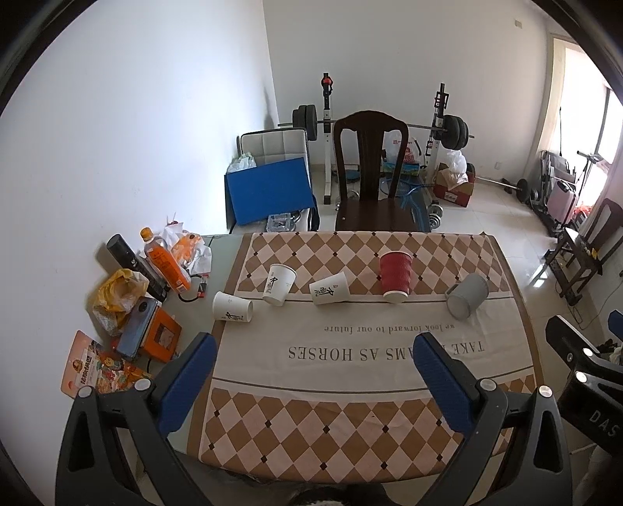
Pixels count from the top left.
To grasp the white cup seen at (282, 276), what opening width is needed?
6.0 centimeters
What is the true length of the red cup seen at (394, 262), not its size in pixels?
12.7 centimeters
Could you tell me how long the white cup seen at (282, 276) is in the real world?
10.1 centimeters
